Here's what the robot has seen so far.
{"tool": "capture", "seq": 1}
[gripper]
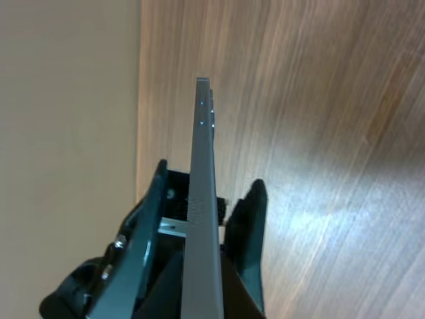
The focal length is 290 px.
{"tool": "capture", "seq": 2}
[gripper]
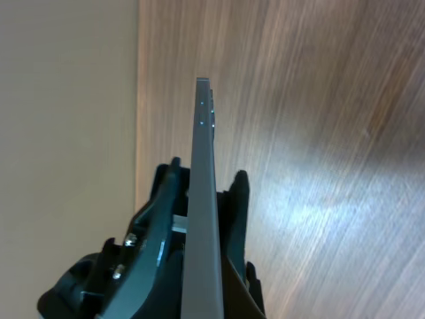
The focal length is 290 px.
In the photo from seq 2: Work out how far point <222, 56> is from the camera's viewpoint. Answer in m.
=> 0.390 m.
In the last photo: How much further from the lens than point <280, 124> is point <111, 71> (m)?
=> 0.113 m.
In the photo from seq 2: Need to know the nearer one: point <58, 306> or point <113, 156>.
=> Point <58, 306>.
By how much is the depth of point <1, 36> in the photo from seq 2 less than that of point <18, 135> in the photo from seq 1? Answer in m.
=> 0.062 m.
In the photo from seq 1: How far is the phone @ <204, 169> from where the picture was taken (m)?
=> 0.104 m.
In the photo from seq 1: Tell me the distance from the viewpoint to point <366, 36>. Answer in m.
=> 0.279 m.
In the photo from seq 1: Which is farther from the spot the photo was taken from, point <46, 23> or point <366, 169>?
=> Point <46, 23>.
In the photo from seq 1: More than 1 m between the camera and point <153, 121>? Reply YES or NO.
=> NO.
